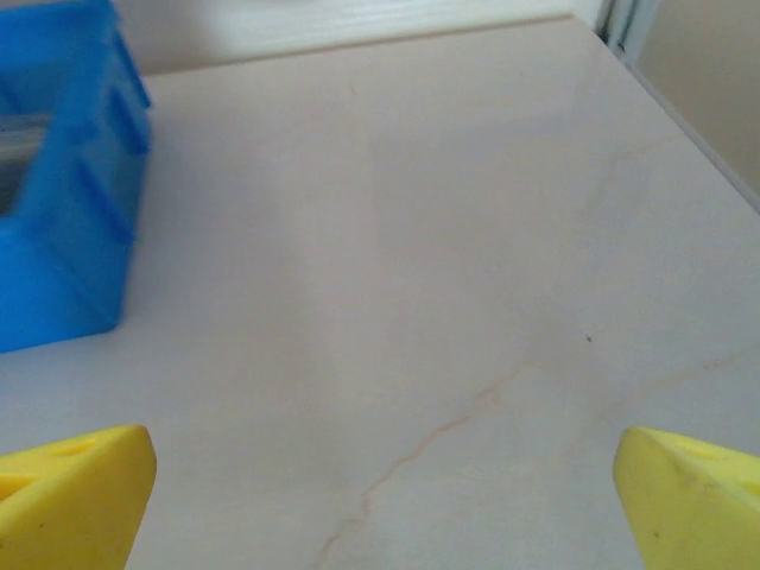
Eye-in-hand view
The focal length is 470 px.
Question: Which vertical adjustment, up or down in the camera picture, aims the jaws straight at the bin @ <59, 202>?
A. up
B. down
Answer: A

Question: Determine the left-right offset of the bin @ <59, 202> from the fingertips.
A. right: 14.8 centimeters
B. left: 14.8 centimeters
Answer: B

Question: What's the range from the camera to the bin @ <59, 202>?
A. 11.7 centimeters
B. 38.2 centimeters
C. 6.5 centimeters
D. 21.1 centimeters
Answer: D

